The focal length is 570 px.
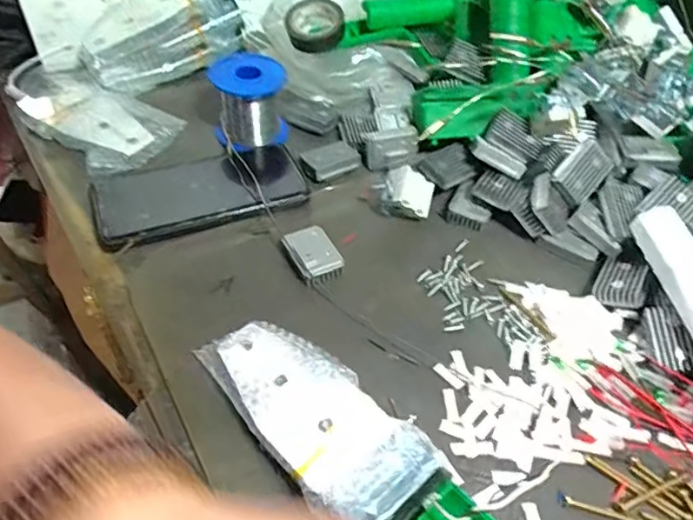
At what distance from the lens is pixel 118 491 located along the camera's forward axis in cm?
16.5

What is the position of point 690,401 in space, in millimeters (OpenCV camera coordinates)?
(217, 89, 360)

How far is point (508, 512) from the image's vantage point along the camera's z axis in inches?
12.46

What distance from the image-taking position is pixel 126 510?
16.0 cm

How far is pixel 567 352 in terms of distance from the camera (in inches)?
15.18

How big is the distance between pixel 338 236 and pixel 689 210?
0.27 m

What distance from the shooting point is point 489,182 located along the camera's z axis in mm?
465

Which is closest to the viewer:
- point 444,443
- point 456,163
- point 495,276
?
point 444,443

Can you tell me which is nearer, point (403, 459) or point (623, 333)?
point (403, 459)

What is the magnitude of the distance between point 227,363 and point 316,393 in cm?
6.0

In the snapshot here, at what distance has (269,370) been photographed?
346 mm

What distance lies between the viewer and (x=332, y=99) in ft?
1.82

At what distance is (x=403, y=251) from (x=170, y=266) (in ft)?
0.57

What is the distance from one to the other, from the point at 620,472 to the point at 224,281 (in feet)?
0.92

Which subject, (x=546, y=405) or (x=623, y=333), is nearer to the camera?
(x=546, y=405)

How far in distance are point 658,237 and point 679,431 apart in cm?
13.6

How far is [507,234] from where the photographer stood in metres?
0.46

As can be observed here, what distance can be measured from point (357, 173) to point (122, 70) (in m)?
0.24

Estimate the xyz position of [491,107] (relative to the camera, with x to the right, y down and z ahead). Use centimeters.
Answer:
(12.7, -13.4, 50.0)

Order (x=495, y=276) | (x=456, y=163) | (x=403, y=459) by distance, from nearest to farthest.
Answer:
(x=403, y=459) → (x=495, y=276) → (x=456, y=163)

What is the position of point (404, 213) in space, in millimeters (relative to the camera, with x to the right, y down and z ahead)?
(47, -38, 461)

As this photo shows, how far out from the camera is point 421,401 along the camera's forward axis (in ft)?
1.18

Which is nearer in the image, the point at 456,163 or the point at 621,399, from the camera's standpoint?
the point at 621,399
